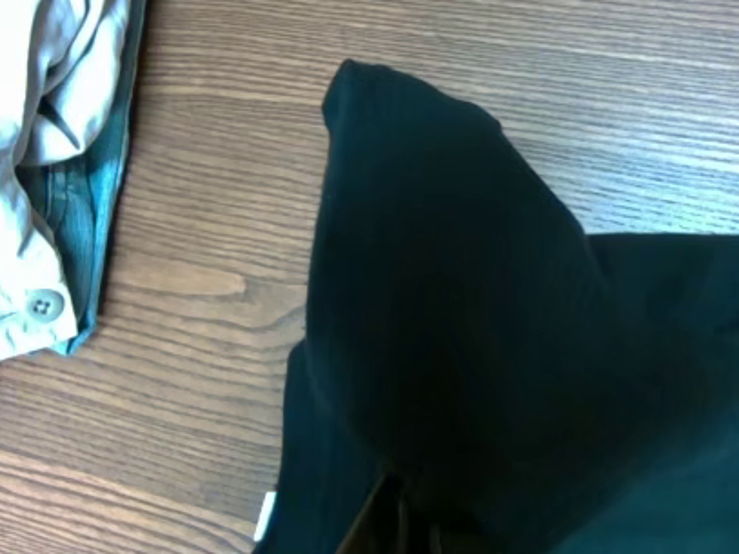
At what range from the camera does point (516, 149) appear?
0.269 meters

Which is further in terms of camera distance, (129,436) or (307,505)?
(129,436)

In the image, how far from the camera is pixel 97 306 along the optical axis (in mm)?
325

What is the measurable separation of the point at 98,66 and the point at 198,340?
0.438 feet

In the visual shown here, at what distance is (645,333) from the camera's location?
239 millimetres

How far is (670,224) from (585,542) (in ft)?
0.482

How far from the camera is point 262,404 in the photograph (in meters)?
0.301

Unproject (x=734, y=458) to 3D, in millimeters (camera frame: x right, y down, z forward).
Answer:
(157, 78, 236)

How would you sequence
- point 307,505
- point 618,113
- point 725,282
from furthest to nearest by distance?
point 307,505
point 618,113
point 725,282

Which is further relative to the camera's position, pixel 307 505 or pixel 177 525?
pixel 177 525

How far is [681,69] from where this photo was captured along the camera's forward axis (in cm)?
25.1

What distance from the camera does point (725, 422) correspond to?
0.233 metres

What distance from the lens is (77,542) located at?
327 mm

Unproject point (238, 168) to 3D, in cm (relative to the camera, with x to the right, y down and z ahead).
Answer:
(-6.5, -5.4, 30.6)

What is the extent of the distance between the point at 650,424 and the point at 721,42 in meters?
0.169

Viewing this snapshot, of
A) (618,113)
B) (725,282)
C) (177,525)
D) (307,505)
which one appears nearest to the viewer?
(725,282)

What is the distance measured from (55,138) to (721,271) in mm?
287

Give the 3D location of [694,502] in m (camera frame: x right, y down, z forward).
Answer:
(0.142, 0.098, 0.240)

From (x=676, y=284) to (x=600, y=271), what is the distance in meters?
0.032

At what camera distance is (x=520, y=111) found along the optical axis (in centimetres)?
26.9

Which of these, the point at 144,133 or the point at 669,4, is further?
the point at 144,133

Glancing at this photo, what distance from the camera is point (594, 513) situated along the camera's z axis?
248mm

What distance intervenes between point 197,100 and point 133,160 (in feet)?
0.152
